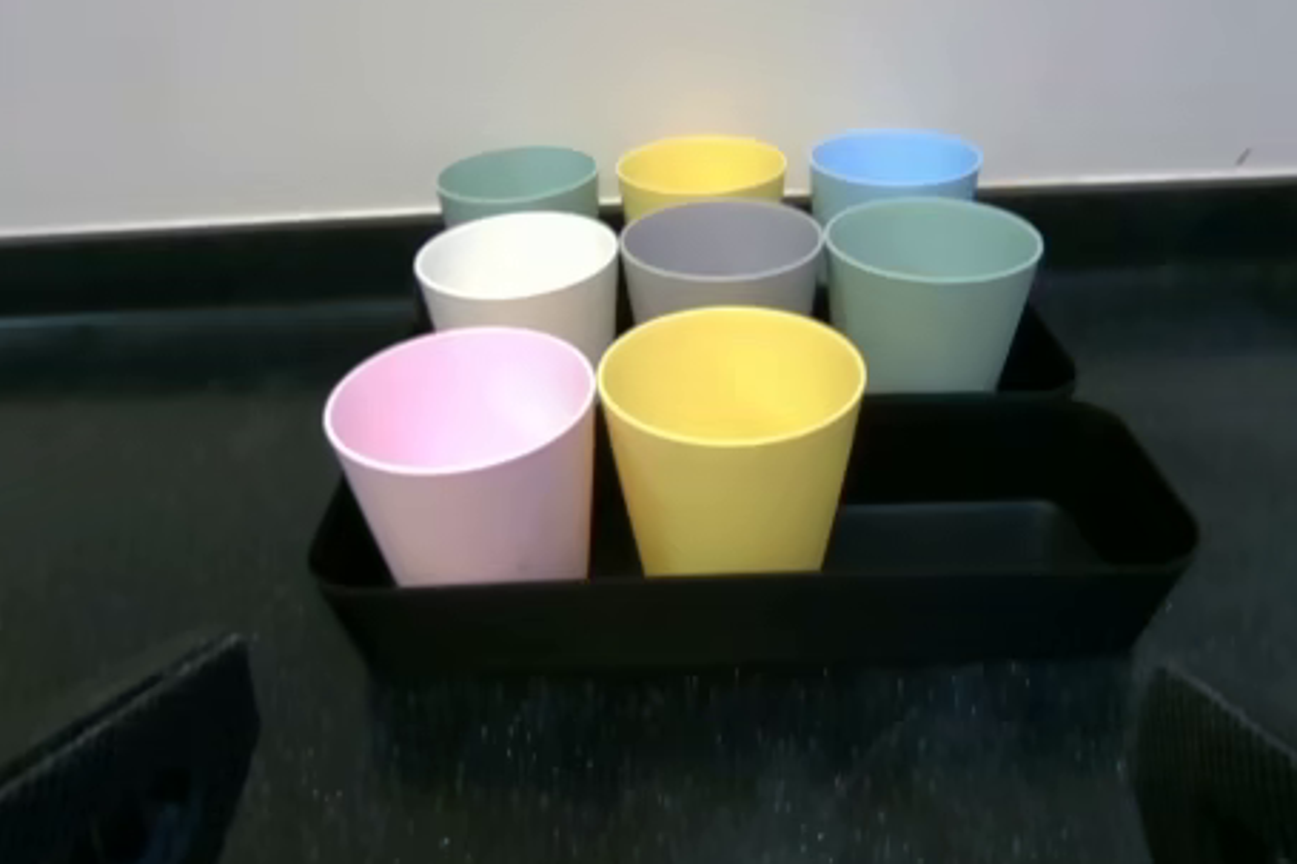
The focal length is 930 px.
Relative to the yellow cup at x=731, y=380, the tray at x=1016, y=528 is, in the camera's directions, 10.5 cm to the right, 5.2 cm down and 3.5 cm forward.
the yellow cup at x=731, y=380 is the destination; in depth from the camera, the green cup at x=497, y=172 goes closer
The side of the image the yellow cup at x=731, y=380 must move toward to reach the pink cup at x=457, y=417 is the left.
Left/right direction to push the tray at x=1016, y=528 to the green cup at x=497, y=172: left.
